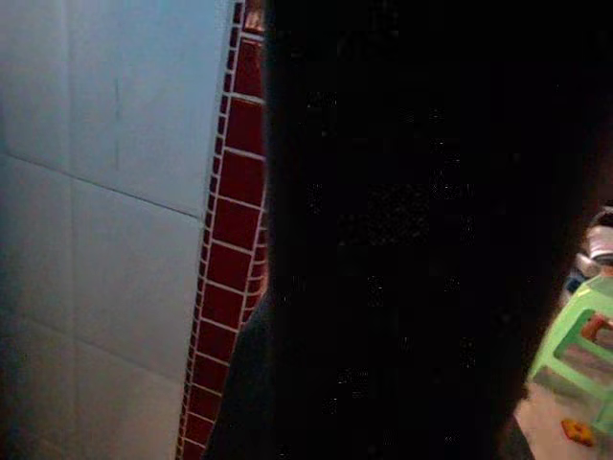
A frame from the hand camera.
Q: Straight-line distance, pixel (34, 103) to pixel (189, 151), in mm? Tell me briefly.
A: Straight line: 185 millimeters.
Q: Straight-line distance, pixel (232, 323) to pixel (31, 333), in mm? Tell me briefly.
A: Straight line: 328 millimeters.
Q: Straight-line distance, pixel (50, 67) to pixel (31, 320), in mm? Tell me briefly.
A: Straight line: 341 millimeters.
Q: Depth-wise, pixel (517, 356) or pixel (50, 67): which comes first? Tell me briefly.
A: Pixel (517, 356).
